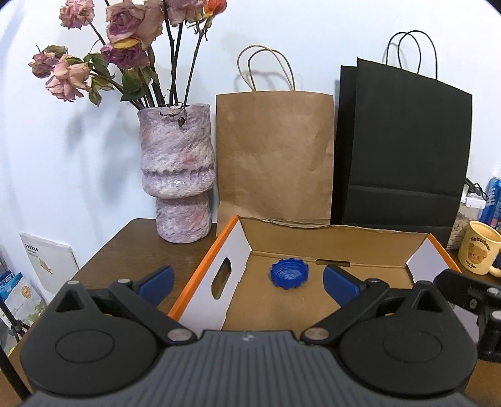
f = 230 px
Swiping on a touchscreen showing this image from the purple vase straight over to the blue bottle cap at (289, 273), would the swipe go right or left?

right

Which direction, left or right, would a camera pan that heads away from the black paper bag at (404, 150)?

left

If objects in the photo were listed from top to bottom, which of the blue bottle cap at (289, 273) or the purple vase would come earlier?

the purple vase

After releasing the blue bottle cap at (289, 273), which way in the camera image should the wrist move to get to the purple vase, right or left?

left

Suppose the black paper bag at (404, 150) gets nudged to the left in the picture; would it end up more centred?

yes

